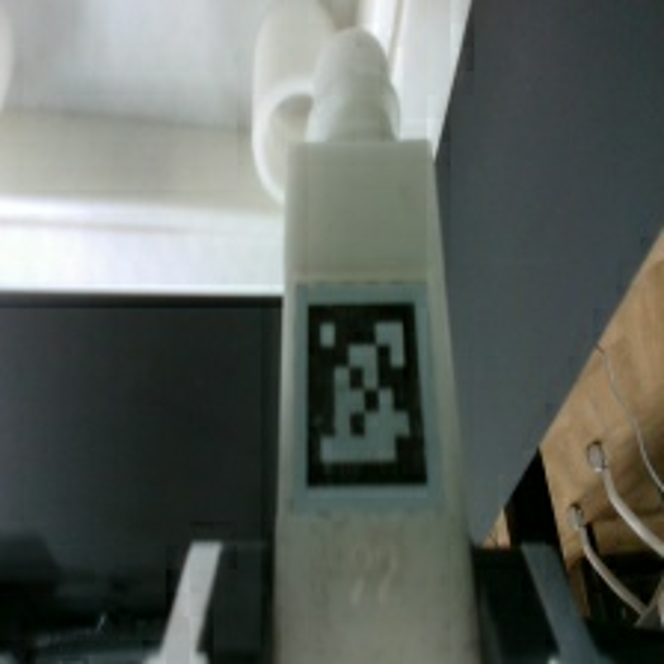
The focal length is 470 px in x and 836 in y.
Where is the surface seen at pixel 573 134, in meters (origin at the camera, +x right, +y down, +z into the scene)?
(0.106, -0.048, 0.211)

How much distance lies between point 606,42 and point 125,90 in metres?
0.190

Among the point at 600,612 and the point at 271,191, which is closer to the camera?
the point at 271,191

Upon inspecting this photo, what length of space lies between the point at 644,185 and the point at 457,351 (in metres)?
0.104

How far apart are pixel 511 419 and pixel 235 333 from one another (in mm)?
189

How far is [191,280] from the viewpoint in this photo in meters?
0.189

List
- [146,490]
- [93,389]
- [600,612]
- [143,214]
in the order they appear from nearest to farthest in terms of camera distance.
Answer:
[143,214] → [93,389] → [146,490] → [600,612]

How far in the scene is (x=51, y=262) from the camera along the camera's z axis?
17.9 centimetres

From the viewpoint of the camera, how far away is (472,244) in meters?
0.238

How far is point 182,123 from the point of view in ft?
0.607

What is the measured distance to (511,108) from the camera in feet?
0.659

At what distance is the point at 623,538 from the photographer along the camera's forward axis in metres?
1.795

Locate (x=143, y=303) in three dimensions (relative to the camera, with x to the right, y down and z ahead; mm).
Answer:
(-97, -6, 236)

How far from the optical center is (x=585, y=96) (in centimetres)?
20.2

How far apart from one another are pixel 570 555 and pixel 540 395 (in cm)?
170.0

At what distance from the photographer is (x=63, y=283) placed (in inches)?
7.24

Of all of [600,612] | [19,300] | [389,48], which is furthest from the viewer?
[600,612]

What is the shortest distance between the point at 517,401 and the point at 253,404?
17.2 centimetres

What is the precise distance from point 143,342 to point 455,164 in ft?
0.549

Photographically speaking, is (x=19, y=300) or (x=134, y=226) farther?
(x=19, y=300)

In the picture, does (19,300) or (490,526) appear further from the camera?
(490,526)

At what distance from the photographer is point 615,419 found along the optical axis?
4.743 ft

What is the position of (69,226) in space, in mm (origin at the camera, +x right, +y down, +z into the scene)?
(-98, -21, 173)
